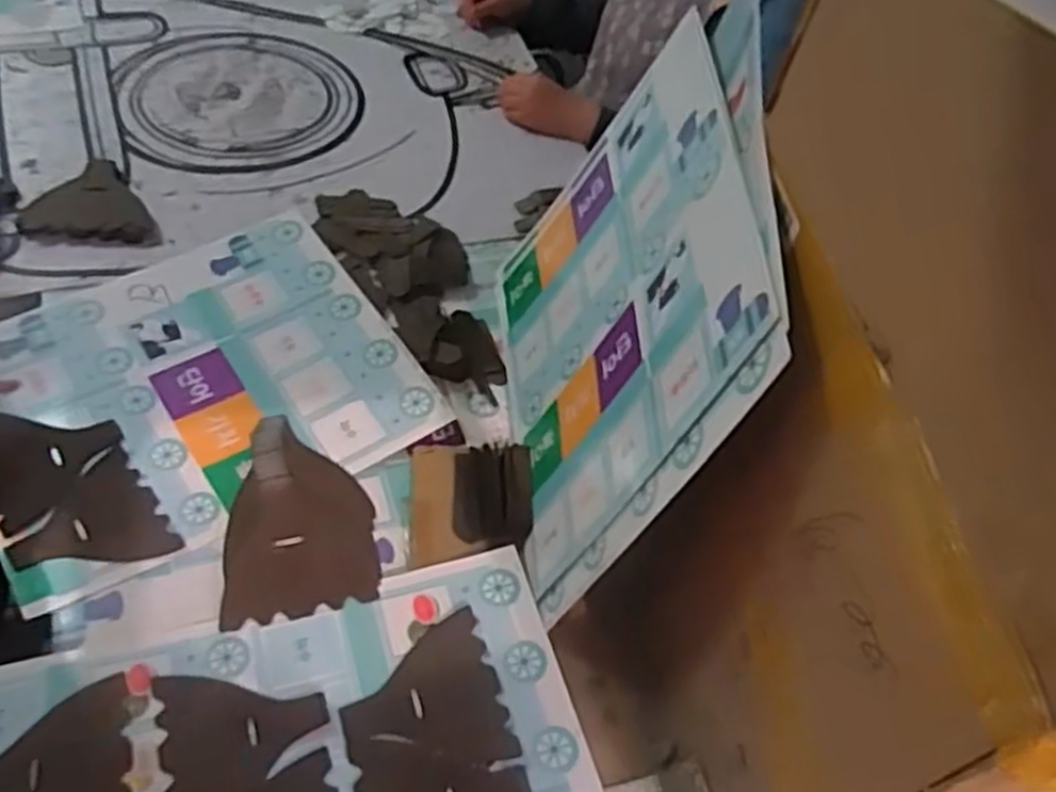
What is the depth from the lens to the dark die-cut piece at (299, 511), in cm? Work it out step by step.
Opposite edges: (271, 417), (271, 622)
Actual size parallel to the image plane ~ 20.6 cm
Size in pixels = 622 - 417 = 205 px
Focal length ~ 850 px
Distance = focal length * actual size / size in pixels = 850 * 20.6 / 205 = 85.4 cm
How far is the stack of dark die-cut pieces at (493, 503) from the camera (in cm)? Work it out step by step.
Opposite edges: (493, 445), (493, 549)
Actual size parallel to the image plane ~ 10.8 cm
Size in pixels = 549 - 445 = 104 px
Distance = focal length * actual size / size in pixels = 850 * 10.8 / 104 = 88.3 cm
